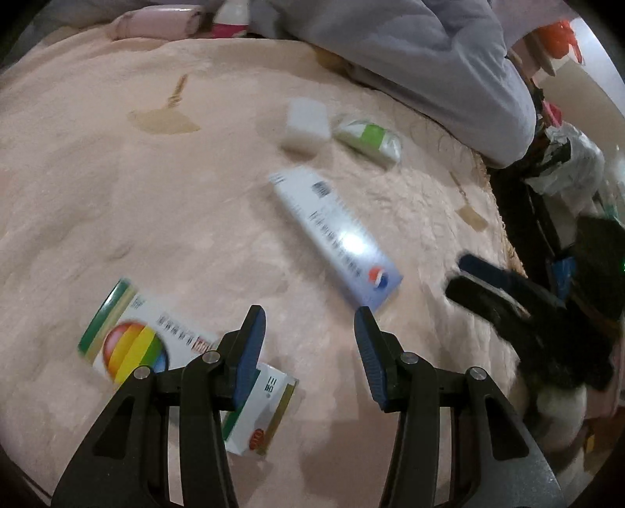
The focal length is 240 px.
Query: How far does the long white-and-blue box lie from the point of view of this shot in cm? Format: JSON
Result: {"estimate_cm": 16.8}
Query: which one closer to camera, the pink bedspread at (x=117, y=195) or the spot at pixel (x=353, y=66)? Format: JSON
Result: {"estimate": "pink bedspread at (x=117, y=195)"}
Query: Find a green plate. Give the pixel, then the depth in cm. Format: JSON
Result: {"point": null, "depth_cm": null}
